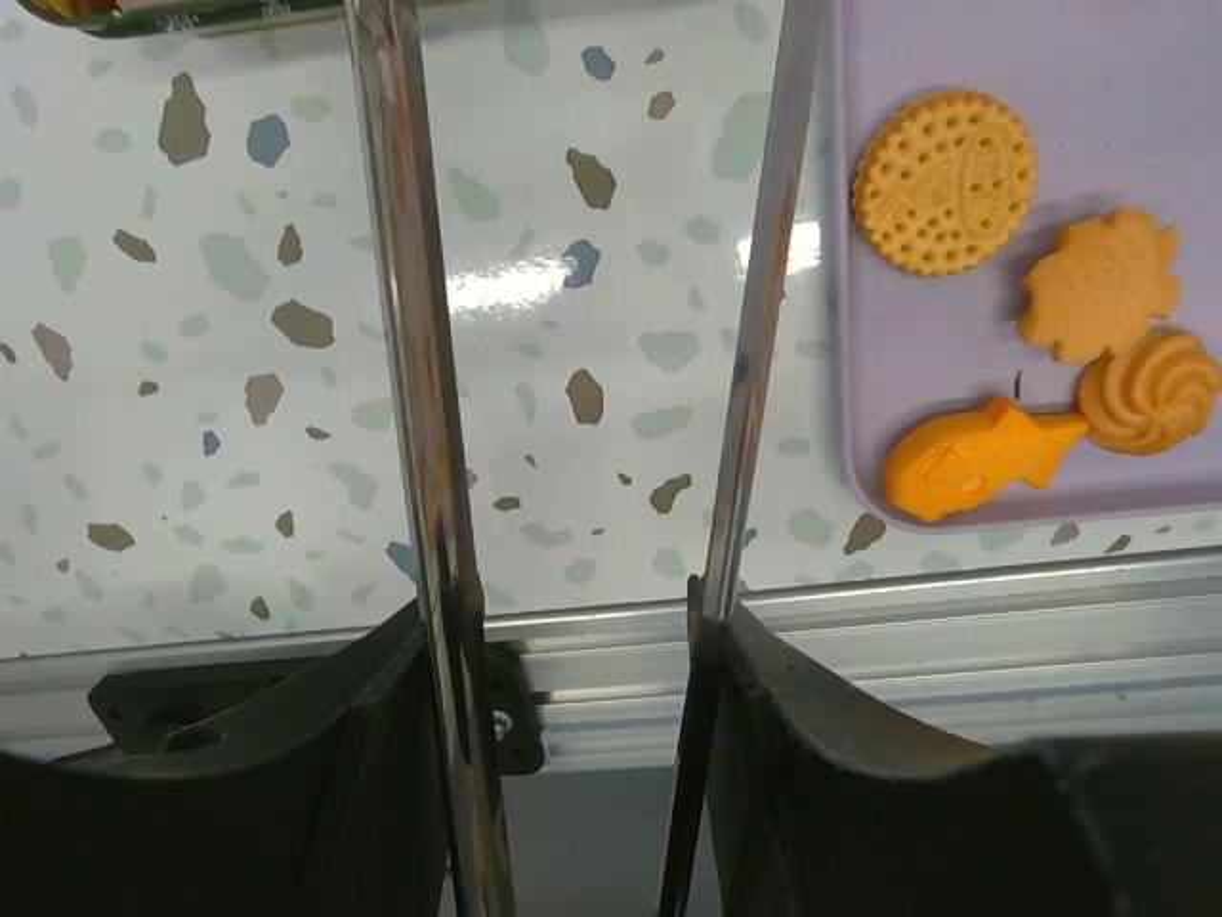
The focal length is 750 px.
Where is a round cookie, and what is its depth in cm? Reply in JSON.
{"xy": [944, 186], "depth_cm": 20.2}
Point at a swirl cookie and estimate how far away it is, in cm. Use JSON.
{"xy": [1148, 400], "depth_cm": 22.6}
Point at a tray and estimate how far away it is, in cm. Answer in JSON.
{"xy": [1110, 77], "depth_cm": 19.6}
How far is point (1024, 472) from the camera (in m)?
0.24
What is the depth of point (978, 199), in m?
0.20
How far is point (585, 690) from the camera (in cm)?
32.1
